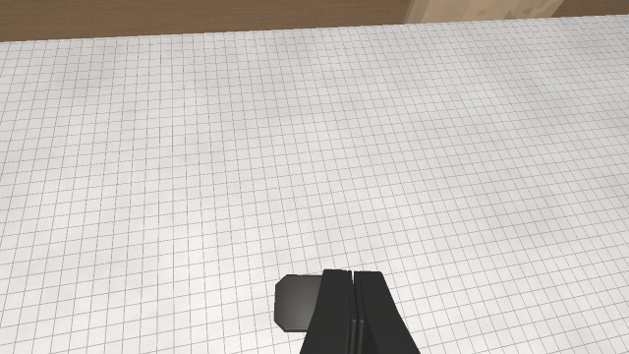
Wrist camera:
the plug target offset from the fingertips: Left: 2.5 cm, down: 4.4 cm, forward: 5.3 cm
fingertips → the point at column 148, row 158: 17.1 cm
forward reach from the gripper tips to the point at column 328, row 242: 8.8 cm
